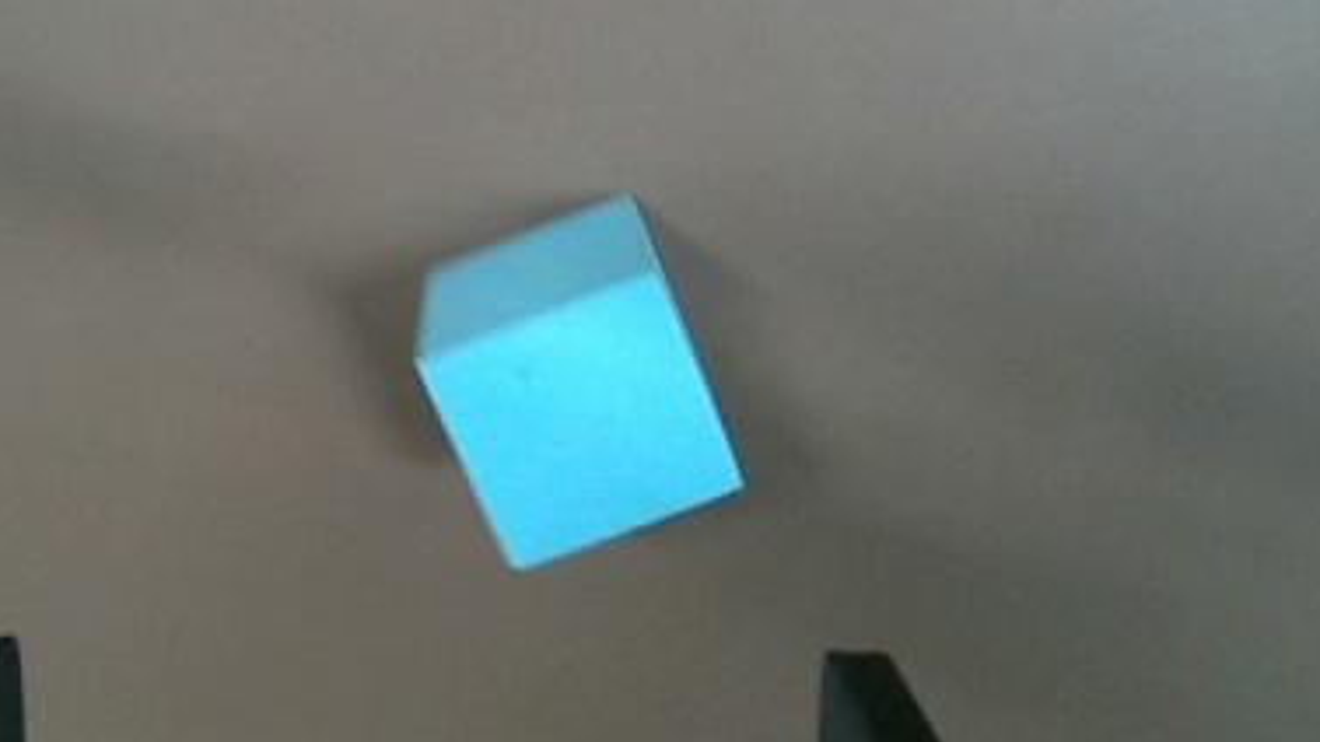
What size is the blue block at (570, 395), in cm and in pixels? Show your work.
Real span ≈ 7.9 cm
Edge pixels: (511, 240), (622, 531)
Apparent span = √((622 − 511)² + (531 − 240)²) = 311 px
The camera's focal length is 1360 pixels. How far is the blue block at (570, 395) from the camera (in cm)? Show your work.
Distance = focal length × real span ÷ apparent span = 1360 × 7.9 ÷ 311 = 34.5 cm
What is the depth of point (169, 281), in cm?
37.2
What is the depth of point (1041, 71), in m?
0.355
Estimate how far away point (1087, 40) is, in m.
0.352
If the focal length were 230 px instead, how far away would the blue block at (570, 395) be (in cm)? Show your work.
Distance = focal length × real span ÷ apparent span = 230 × 7.9 ÷ 311 = 5.8 cm
